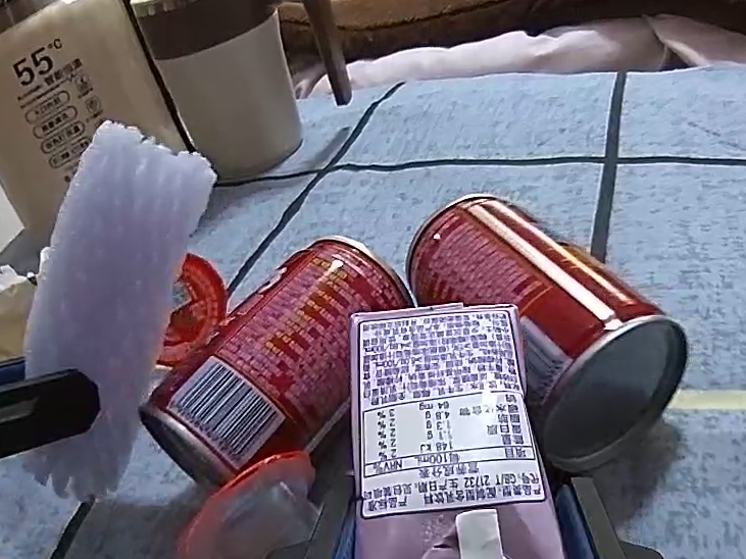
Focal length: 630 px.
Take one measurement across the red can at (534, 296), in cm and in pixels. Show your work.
Real span ≈ 9.0 cm
Edges: (457, 202), (644, 430)
Span in the image = sqrt((644 - 457)^2 + (430 - 202)^2) = 295 px
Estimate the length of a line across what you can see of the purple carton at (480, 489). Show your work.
Real span ≈ 3.3 cm
Edges: (357, 491), (548, 488)
Span in the image = sqrt((548 - 357)^2 + (491 - 488)^2) = 191 px
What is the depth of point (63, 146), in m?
0.33
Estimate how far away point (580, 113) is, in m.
0.34
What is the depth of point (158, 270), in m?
0.16
